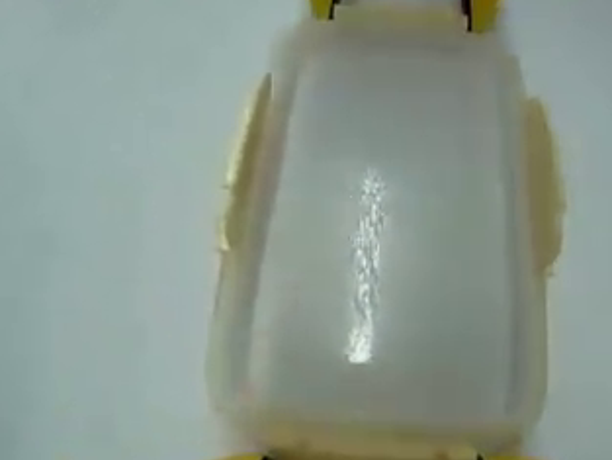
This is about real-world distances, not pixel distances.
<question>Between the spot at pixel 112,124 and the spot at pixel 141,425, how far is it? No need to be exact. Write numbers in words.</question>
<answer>Five inches.</answer>
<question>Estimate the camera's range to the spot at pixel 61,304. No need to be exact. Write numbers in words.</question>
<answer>Six inches.</answer>
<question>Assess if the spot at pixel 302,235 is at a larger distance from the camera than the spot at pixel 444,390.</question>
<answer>Yep.</answer>
